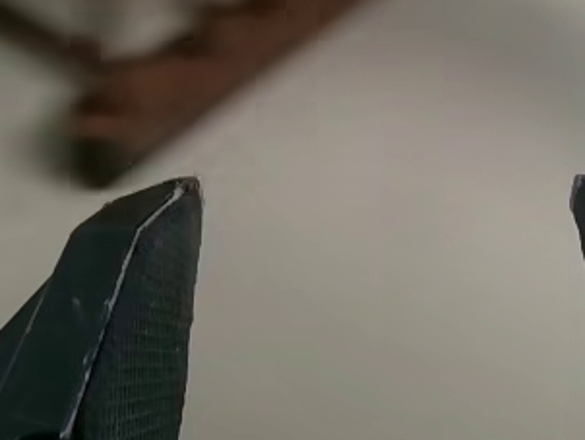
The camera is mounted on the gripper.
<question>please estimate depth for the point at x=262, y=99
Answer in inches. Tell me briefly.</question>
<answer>10.1 inches.</answer>
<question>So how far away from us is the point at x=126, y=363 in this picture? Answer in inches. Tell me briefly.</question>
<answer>2.9 inches, roughly.</answer>
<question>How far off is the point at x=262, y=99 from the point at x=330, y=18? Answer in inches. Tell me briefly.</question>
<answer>2.1 inches</answer>
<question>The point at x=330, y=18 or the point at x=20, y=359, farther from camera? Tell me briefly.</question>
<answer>The point at x=330, y=18 is deeper.</answer>
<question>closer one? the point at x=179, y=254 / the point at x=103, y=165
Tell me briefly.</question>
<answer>The point at x=179, y=254 is in front.</answer>
